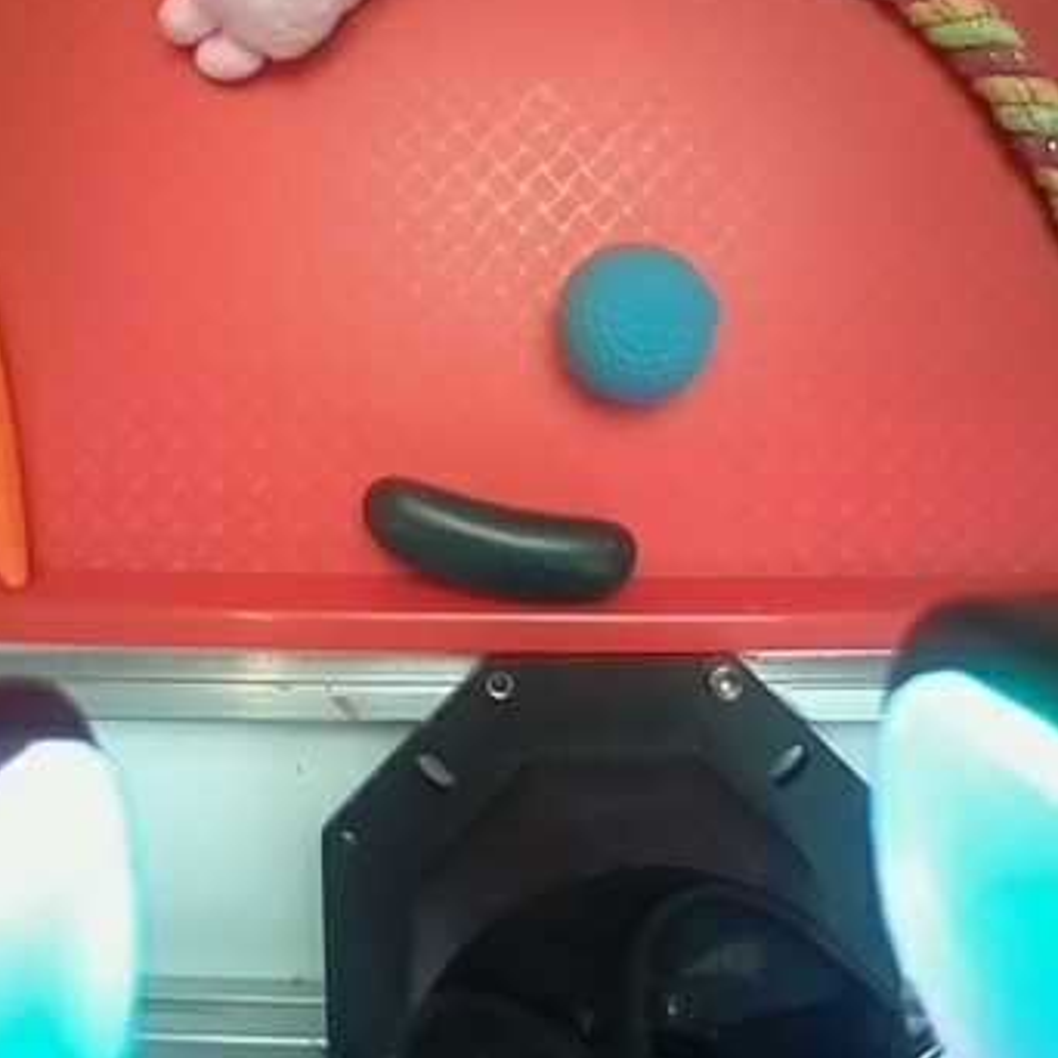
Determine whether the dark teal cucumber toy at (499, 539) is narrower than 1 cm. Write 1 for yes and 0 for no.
0
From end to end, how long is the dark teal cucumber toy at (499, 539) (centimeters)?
About 6.9 cm.
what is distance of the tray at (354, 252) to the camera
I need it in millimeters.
About 282 mm.
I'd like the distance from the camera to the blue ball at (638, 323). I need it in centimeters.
About 24.6 cm.
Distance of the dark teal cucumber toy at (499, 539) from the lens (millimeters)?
About 261 mm.
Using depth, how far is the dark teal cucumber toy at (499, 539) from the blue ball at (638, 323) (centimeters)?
About 6.5 cm.
